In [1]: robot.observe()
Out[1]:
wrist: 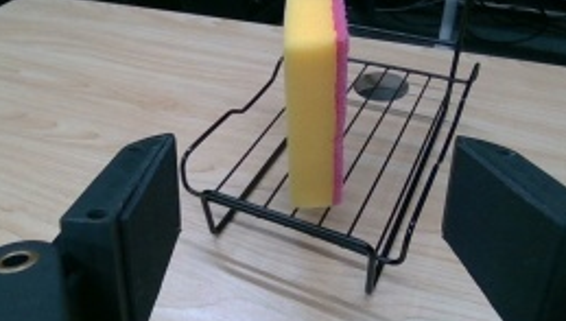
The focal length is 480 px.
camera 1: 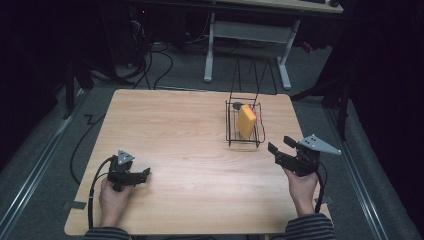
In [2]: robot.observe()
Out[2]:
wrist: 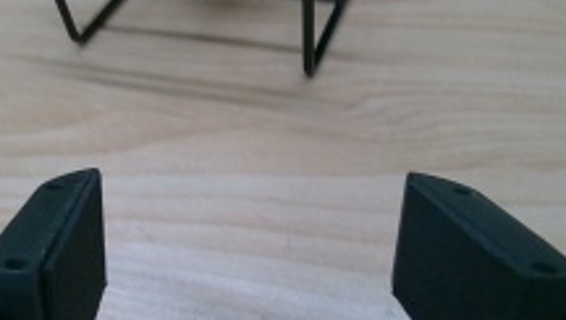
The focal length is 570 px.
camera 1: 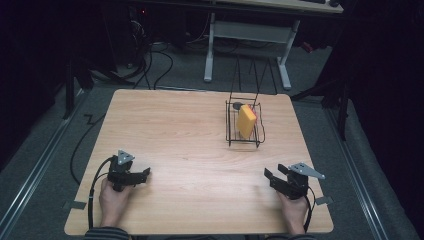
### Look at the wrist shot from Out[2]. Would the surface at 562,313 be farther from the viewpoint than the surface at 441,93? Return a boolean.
false

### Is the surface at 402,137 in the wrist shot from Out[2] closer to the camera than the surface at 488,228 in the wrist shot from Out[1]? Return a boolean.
false

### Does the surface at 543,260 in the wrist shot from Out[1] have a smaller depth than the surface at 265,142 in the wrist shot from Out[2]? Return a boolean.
true

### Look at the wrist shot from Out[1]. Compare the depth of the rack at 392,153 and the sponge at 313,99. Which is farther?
the rack

